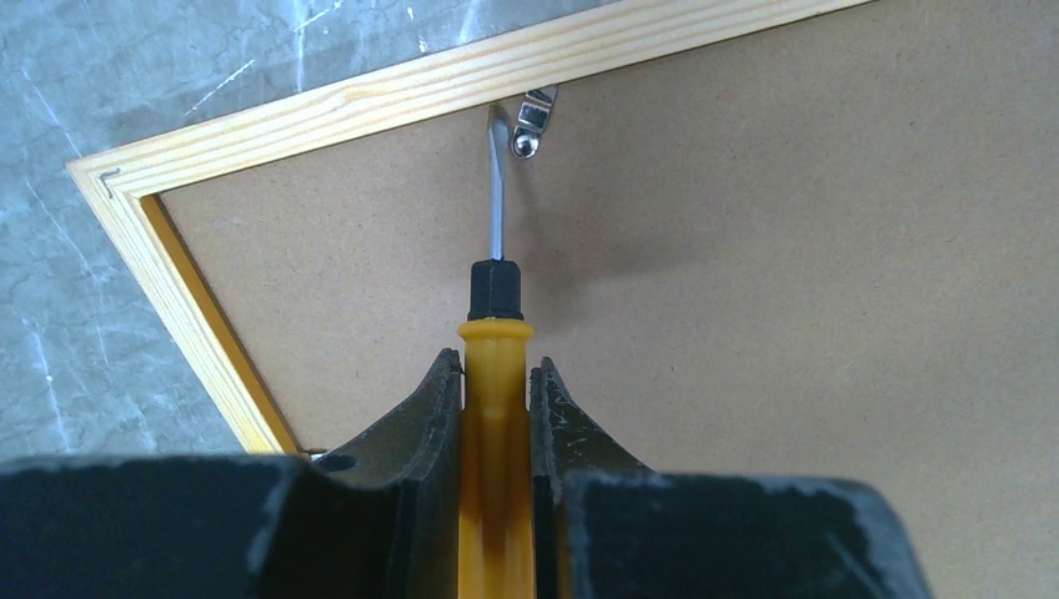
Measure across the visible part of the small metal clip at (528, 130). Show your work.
Physical span ≈ 2.0 cm
Edges: (519, 157), (543, 88)
Span in the image = √((543 - 519)² + (157 - 88)²) = 73 px
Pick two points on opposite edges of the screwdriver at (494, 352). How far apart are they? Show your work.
Physical span ≈ 1.4 cm
Edges: (465, 352), (525, 352)
Span in the image = 525 - 465 = 60 px
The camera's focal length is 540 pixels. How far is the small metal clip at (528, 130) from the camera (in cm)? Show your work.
Distance = focal length × physical span / span in the image = 540 × 2.0 / 73 = 14.8 cm
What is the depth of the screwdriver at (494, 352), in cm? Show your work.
Distance = focal length × physical span / span in the image = 540 × 1.4 / 60 = 12.6 cm
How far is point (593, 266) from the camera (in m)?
0.17
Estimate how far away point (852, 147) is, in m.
0.15
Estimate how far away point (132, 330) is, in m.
0.20
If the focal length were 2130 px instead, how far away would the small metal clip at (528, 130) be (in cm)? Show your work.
Distance = focal length × physical span / span in the image = 2130 × 2.0 / 73 = 58.4 cm
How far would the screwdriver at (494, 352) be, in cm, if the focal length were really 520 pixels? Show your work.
Distance = focal length × physical span / span in the image = 520 × 1.4 / 60 = 12.1 cm
